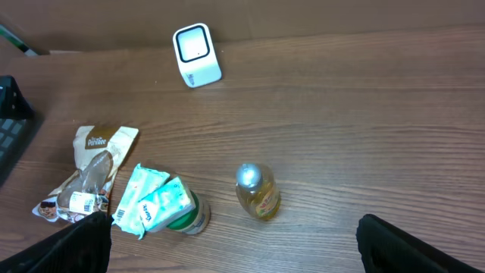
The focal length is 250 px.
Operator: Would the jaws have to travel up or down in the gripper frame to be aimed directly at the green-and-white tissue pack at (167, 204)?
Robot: down
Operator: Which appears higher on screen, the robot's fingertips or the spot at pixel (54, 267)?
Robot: the robot's fingertips
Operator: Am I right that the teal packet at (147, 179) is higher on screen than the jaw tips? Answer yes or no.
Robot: yes
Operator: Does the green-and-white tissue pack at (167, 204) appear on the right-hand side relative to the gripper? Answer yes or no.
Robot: no
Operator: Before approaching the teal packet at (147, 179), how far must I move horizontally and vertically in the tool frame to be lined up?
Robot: left 18.2 cm and down 20.4 cm
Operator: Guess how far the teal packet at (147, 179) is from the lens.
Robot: 47.6 cm
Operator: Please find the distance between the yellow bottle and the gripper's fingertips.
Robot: 21.3 cm
